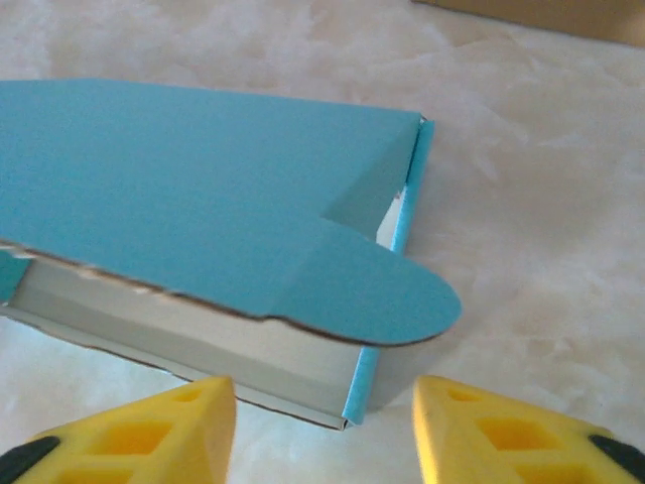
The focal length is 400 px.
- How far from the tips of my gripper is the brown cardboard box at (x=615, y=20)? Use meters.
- 0.234 m
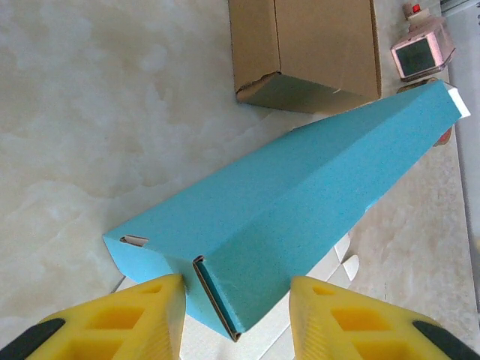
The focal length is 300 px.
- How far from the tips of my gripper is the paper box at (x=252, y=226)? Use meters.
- 0.022 m
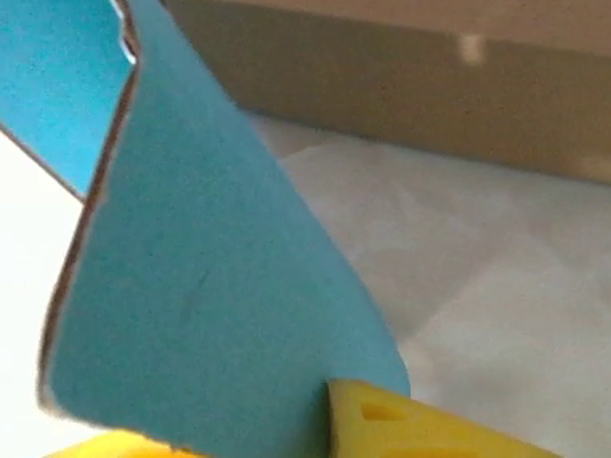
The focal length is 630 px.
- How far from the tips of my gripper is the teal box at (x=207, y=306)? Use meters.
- 0.037 m
